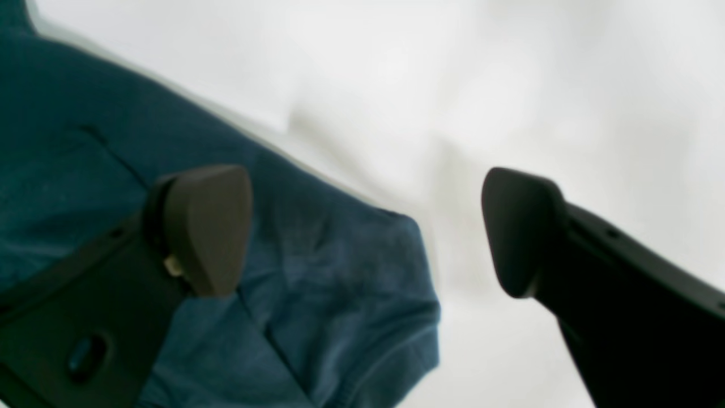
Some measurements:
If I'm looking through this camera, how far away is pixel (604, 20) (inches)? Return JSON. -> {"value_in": 5.3}
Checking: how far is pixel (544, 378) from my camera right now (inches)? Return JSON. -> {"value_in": 6.6}
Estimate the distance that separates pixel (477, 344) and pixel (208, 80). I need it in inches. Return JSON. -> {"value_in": 8.0}
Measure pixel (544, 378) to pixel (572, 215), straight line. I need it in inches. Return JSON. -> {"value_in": 5.8}
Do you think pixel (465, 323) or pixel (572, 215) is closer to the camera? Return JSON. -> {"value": "pixel (572, 215)"}
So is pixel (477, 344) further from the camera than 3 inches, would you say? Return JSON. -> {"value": true}
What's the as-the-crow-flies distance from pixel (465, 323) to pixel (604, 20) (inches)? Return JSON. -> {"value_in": 6.2}
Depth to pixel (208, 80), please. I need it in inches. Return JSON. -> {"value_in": 6.5}
